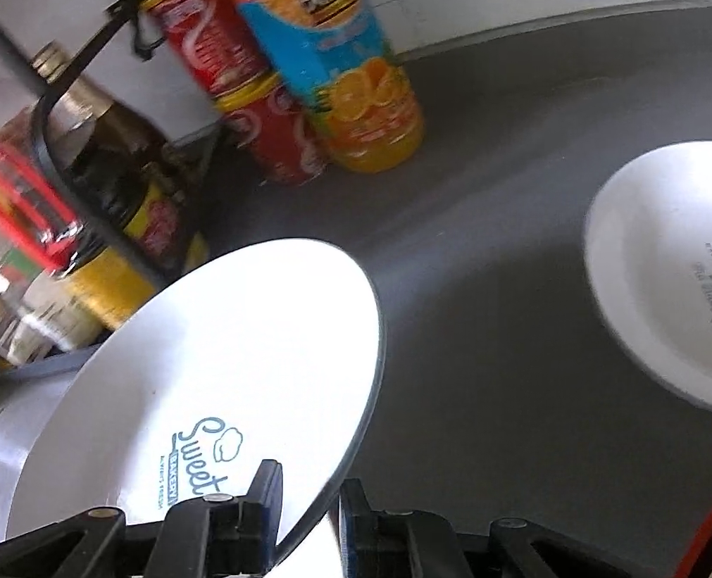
<question>Which is further off, the spot at (284, 1) or the spot at (552, 465)?</question>
<answer>the spot at (284, 1)</answer>
<question>Please report the distance between the lens and the spot at (66, 348).</question>
<answer>396 millimeters</answer>
<question>Which one is deeper in the image, the spot at (96, 172) or the spot at (556, 74)?</question>
<answer>the spot at (556, 74)</answer>
<question>Please identify which of the spot at (187, 216) and the spot at (710, 479) is nearest the camera.</question>
<answer>the spot at (710, 479)</answer>
<question>Kindly provide the distance between the spot at (284, 1) and the spot at (552, 465).</question>
<answer>291 millimeters</answer>
<question>Please estimate how far the spot at (556, 74) lies from the spot at (187, 216).</question>
<answer>306 millimeters</answer>
<question>How much is the distance from the spot at (710, 479) to the spot at (96, 172)?</question>
<answer>371 millimeters</answer>
